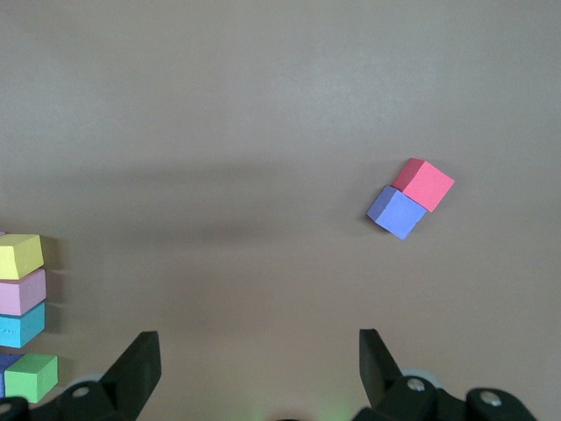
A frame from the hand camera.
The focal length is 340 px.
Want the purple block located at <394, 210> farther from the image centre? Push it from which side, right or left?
left
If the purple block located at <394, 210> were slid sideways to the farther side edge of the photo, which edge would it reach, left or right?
left
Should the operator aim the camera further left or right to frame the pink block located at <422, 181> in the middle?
right
